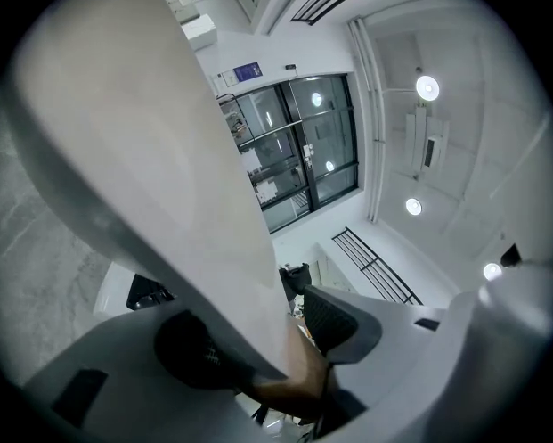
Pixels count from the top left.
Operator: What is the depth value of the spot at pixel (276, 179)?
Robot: It's about 310.9 cm away.
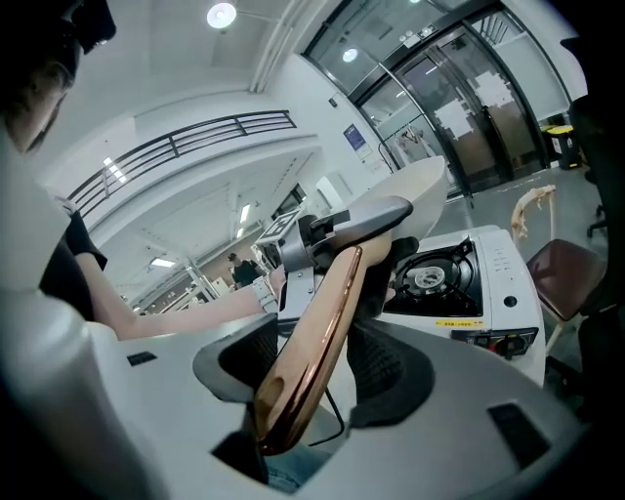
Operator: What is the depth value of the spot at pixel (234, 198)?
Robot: It's about 299.9 cm away.
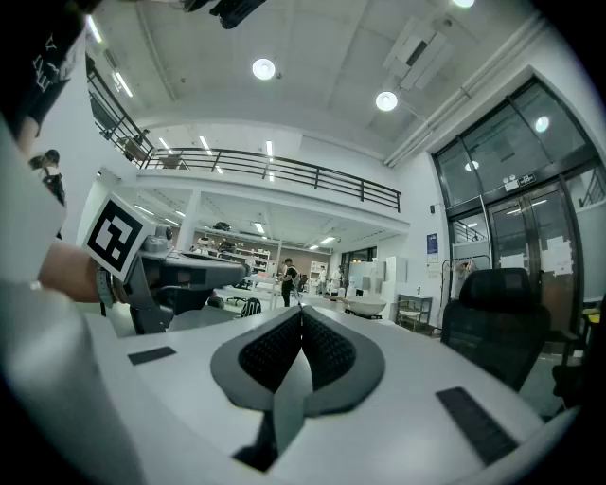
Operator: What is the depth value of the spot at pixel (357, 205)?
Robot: It's about 309.1 cm away.
